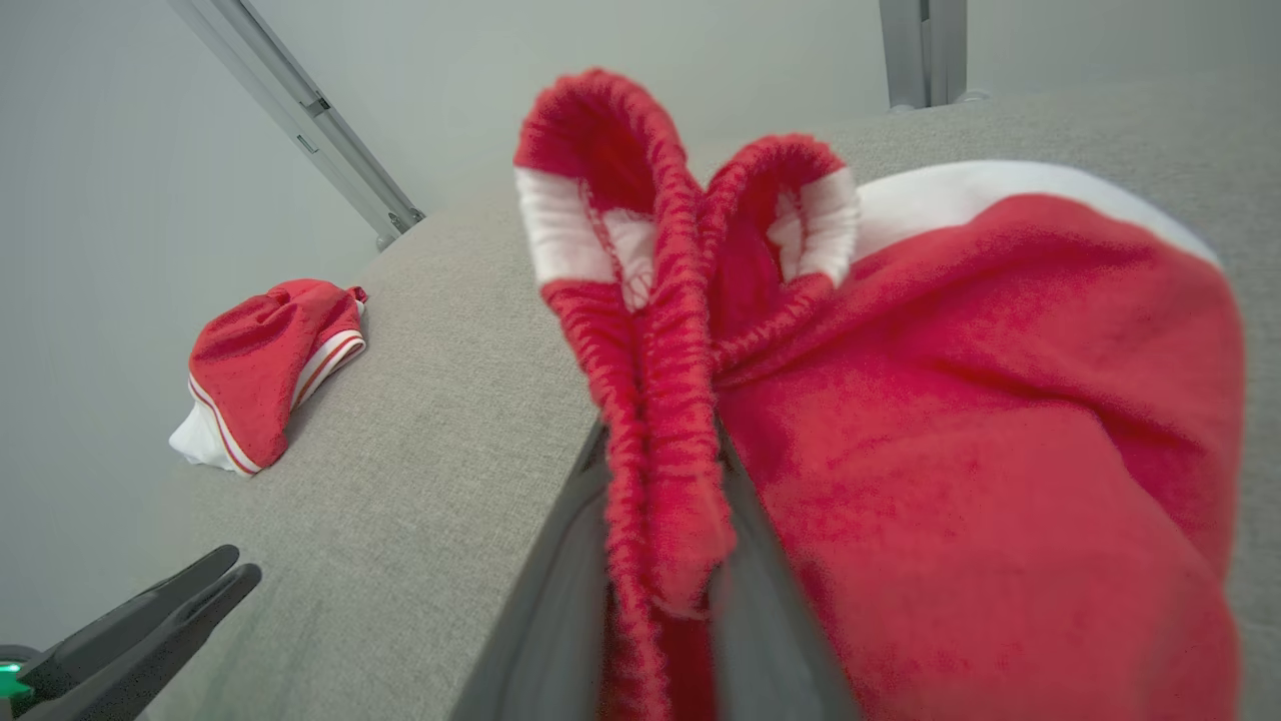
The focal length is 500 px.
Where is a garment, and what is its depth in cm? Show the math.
Position in the image: (273, 346)
Endpoints: (208, 324), (306, 399)
Apparent size = √((306 - 208)² + (399 - 324)²) = 123 px
Physical size ≈ 7.9 cm
Distance from the camera = focal length × physical size / apparent size = 500 × 7.9 / 123 = 32.1 cm
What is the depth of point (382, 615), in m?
0.201
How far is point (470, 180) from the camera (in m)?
0.927
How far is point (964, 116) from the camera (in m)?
0.260
